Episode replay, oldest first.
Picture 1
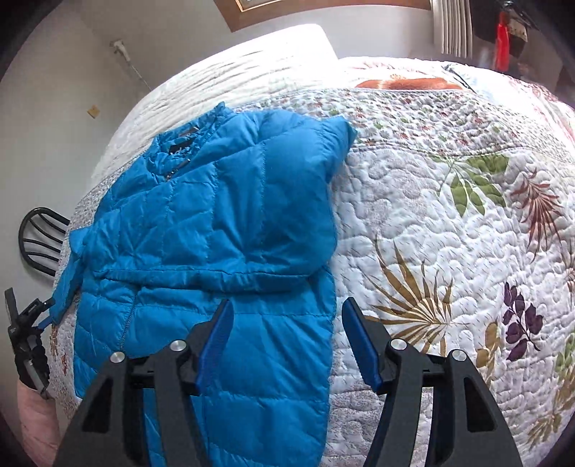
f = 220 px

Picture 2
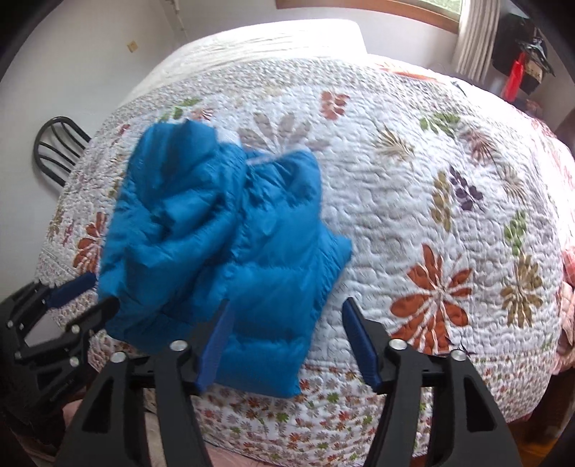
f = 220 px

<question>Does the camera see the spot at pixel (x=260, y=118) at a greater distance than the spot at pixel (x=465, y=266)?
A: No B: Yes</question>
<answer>B</answer>
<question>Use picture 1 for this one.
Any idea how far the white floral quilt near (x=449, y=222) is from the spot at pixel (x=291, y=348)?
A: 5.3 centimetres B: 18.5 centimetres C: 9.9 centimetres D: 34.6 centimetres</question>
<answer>B</answer>
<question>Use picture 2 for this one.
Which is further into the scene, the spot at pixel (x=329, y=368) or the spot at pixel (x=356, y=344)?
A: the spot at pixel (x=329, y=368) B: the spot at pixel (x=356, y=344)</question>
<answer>A</answer>
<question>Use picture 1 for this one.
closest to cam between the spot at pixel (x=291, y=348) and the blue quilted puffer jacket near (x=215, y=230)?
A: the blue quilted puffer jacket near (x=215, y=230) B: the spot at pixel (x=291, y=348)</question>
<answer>B</answer>
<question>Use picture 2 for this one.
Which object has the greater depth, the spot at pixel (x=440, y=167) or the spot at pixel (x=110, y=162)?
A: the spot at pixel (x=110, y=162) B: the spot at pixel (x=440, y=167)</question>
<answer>A</answer>
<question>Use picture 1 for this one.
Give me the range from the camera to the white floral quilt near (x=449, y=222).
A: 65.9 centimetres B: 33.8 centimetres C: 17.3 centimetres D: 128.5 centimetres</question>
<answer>C</answer>
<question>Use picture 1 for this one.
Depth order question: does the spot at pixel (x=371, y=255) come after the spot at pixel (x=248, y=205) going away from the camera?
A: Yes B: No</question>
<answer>B</answer>
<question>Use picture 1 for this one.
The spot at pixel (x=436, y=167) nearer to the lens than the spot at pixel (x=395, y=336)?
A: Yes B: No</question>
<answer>B</answer>
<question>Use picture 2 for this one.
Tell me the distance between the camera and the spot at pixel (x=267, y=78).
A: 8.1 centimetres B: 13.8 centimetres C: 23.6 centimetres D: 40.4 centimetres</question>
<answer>D</answer>
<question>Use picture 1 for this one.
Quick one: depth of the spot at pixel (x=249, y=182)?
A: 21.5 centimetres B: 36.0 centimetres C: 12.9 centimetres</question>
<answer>A</answer>
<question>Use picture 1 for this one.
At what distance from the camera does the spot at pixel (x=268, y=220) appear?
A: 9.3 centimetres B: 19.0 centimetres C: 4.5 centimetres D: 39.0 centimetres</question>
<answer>B</answer>
